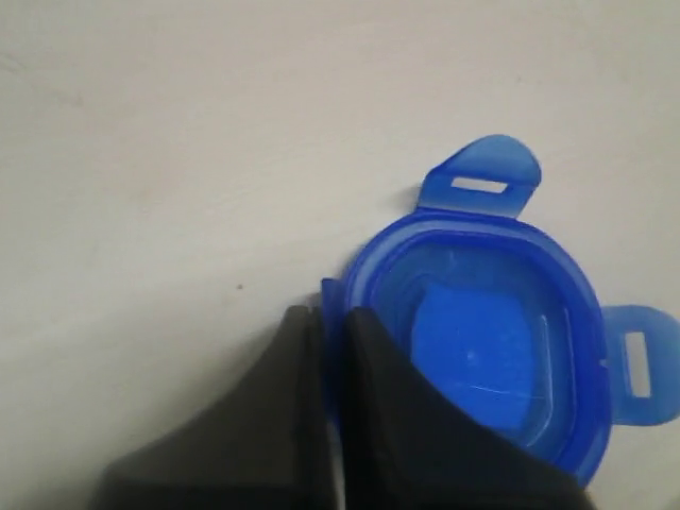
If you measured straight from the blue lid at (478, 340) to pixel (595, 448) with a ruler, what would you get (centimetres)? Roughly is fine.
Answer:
4 centimeters
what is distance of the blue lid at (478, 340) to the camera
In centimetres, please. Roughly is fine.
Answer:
15 centimeters
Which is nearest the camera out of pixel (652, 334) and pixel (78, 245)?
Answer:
Pixel (78, 245)
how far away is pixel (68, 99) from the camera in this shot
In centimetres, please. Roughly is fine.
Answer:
15 centimeters
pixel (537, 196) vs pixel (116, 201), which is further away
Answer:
Pixel (537, 196)
